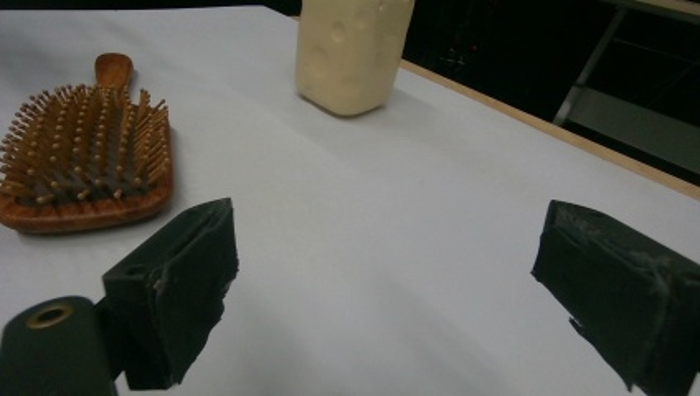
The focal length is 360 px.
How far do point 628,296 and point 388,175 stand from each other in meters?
0.23

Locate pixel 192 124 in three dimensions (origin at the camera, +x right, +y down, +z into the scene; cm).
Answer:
(-13.1, -6.1, 29.8)

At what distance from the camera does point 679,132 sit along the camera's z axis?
1364 millimetres

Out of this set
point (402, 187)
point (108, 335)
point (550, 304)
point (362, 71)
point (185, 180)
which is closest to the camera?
point (108, 335)

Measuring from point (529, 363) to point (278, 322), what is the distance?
0.12m

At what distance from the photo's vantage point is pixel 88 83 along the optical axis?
1.055ft

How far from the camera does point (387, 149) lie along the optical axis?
320 millimetres

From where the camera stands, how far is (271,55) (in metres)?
0.46

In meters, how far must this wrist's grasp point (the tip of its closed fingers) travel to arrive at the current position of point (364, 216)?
0.13

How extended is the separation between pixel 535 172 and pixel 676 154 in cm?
154.5

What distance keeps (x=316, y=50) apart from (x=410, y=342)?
26.1 cm

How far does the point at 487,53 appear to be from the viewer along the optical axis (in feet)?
5.94

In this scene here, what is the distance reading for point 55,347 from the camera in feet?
0.18

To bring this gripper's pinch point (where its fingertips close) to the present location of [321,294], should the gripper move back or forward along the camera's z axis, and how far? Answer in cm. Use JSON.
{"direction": "forward", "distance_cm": 7.5}

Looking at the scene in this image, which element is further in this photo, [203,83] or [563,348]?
[203,83]

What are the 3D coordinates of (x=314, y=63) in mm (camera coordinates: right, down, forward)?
(-32, -125, 334)

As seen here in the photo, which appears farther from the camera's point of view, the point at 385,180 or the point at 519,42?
the point at 519,42

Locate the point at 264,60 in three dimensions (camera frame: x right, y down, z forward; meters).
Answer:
(-0.104, -0.169, 0.441)

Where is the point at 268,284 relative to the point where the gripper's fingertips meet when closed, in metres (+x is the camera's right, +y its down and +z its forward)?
(-0.051, 0.039, 0.075)

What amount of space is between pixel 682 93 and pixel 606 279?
175.6cm

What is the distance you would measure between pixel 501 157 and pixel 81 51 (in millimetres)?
440

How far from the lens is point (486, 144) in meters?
0.36

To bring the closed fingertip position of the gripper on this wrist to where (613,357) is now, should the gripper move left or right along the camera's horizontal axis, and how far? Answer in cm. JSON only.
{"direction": "right", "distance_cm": 4.2}

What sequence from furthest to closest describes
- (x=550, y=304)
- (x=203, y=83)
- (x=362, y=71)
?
(x=203, y=83)
(x=362, y=71)
(x=550, y=304)

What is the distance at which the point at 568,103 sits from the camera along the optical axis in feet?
5.03

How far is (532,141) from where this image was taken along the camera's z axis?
1.270ft

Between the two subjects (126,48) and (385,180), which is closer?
(385,180)
